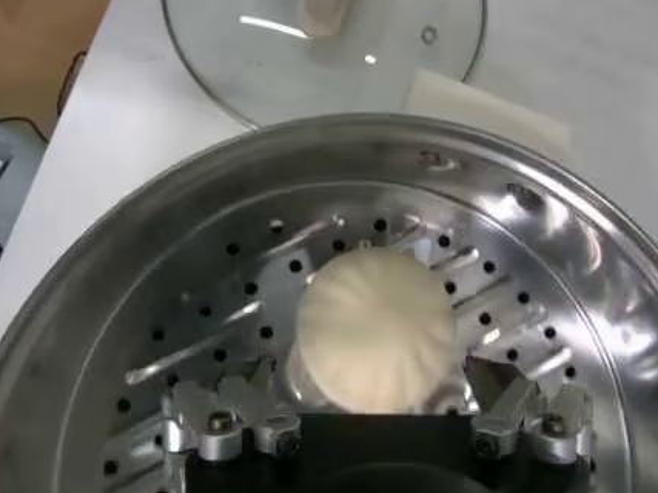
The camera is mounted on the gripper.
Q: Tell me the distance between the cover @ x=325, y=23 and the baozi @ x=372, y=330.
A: They're about 29.0 centimetres apart.
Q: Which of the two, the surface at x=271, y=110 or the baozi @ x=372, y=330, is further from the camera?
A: The surface at x=271, y=110 is the farther one.
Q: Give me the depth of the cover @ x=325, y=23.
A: Estimated at 40.6 centimetres.
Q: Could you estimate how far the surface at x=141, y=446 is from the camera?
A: The surface at x=141, y=446 sits about 24.0 centimetres away.
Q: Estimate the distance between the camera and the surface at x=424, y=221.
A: Estimated at 26.4 centimetres.
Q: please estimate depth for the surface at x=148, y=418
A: It's about 24.4 centimetres away.
